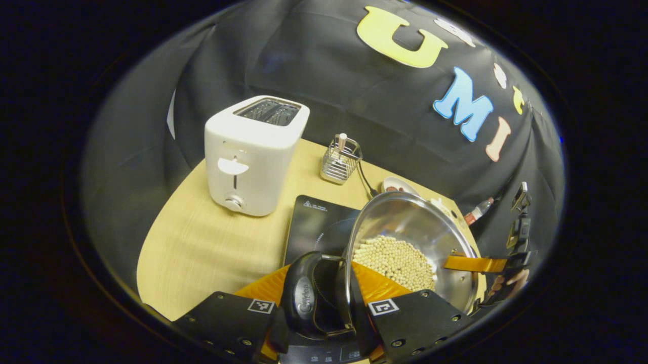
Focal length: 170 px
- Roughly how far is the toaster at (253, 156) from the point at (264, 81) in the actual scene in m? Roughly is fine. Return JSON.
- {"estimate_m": 0.41}
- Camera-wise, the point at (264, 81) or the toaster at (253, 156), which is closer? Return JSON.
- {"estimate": "toaster at (253, 156)"}
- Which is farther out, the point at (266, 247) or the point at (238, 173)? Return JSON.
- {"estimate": "point at (266, 247)"}
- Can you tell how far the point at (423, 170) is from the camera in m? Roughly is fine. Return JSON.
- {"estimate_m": 0.64}
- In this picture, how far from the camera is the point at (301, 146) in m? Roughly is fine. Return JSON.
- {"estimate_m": 0.50}
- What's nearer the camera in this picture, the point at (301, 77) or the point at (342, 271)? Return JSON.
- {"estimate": "point at (342, 271)"}
